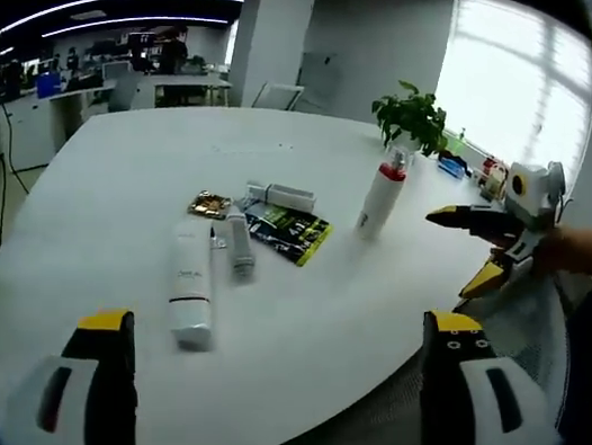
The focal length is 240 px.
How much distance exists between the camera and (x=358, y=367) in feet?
0.704

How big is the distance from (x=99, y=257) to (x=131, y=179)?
216mm

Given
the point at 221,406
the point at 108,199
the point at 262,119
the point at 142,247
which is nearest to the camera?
the point at 221,406

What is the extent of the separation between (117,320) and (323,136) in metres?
0.939

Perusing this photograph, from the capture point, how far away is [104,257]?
0.772 feet

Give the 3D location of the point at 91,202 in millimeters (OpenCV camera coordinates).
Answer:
(-358, -30, 303)

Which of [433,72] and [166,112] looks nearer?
[166,112]

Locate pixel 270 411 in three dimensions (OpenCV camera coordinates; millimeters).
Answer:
(-19, 170, 162)

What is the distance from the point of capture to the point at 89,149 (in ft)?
1.475

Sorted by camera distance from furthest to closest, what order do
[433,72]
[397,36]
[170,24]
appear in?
[170,24] → [397,36] → [433,72]

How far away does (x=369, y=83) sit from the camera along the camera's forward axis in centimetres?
256.4

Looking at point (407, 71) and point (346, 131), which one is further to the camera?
point (407, 71)

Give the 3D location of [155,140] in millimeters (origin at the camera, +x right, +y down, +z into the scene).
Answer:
(-396, -230, 561)

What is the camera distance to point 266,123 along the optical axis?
903 mm

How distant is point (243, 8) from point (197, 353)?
11.579ft

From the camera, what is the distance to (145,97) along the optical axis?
1.660m

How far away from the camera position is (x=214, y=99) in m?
2.993

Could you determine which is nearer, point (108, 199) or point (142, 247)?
point (142, 247)

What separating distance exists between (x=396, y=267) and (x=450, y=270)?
0.450ft

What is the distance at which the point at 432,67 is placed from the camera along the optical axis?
1.855m

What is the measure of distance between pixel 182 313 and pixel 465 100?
8.903 feet

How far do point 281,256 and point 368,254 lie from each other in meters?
0.146

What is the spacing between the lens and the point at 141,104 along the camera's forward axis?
165.8cm
